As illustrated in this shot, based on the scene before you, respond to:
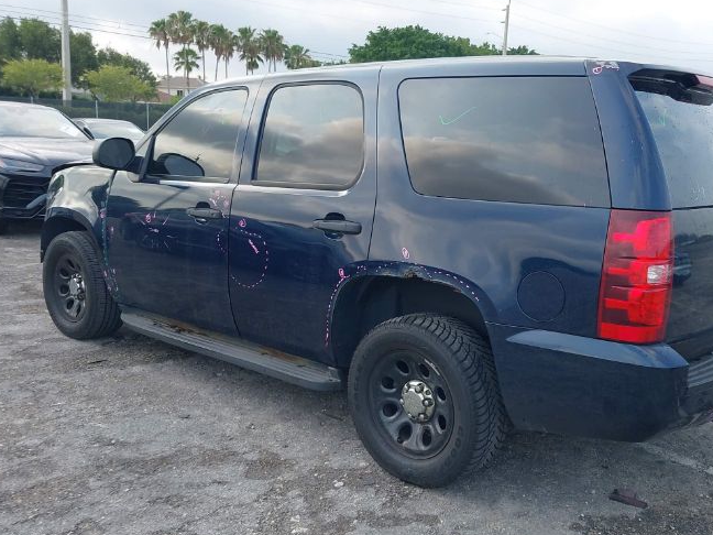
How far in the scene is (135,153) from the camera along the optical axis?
4681 mm

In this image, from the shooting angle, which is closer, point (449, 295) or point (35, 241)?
point (449, 295)

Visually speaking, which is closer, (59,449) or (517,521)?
(517,521)

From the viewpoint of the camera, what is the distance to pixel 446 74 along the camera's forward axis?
3.31m

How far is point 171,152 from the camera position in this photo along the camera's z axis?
452 cm

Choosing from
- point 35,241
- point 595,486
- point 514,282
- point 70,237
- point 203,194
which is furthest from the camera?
point 35,241

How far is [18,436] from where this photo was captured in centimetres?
385

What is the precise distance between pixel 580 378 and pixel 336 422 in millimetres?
1714

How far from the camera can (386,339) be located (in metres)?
3.30

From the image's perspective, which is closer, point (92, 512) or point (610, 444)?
point (92, 512)

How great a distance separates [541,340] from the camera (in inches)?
112

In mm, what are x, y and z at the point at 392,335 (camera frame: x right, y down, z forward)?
(159, 299, 3277)

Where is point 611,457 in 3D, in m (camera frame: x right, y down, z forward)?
(1.30, 0.97, 3.72)

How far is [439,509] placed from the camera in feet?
10.4

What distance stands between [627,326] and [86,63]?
84.8m

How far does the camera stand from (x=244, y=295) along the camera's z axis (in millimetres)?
3953

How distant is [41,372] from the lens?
4.78m

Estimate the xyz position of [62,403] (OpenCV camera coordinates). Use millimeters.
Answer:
(-1663, 770, 4295)

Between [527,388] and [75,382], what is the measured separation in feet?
9.70

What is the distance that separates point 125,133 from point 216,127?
11.1 meters

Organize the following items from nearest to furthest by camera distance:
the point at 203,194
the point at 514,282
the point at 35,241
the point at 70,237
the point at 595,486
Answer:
1. the point at 514,282
2. the point at 595,486
3. the point at 203,194
4. the point at 70,237
5. the point at 35,241

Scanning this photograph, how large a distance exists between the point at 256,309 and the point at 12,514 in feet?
4.72

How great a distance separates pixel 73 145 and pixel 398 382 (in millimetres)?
8213
